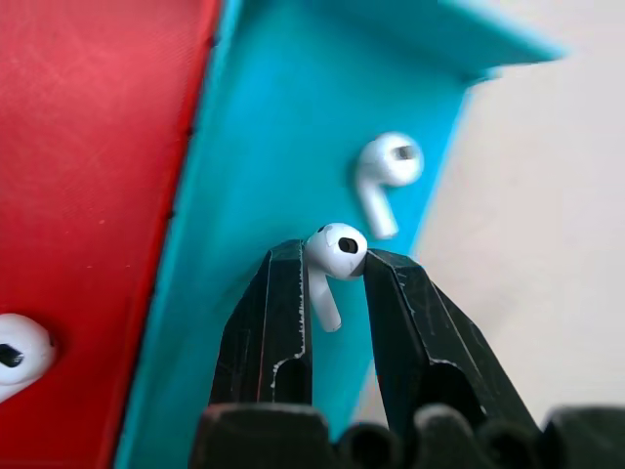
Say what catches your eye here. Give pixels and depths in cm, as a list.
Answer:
- earbuds (336, 249): 9.3 cm

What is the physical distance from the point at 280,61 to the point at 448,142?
0.054 metres

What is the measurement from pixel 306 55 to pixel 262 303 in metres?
0.063

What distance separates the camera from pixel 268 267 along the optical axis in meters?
0.080

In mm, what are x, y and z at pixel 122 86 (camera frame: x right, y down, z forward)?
(-43, -34, 88)

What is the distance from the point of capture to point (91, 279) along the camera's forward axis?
0.312 ft

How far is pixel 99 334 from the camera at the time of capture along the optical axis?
0.097 m

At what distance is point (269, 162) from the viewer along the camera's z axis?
100 mm

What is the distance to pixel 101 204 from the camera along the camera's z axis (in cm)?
9.2

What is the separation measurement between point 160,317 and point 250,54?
0.224 feet

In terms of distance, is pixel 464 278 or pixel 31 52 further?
pixel 464 278

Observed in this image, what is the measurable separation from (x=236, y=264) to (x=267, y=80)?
0.047m

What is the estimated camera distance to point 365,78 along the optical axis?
0.102 metres

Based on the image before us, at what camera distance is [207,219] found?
9.7 cm

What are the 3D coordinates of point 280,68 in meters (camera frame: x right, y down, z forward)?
(-0.007, -0.041, 0.094)

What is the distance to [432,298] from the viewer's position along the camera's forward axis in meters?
0.073

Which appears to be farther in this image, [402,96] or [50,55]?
[402,96]
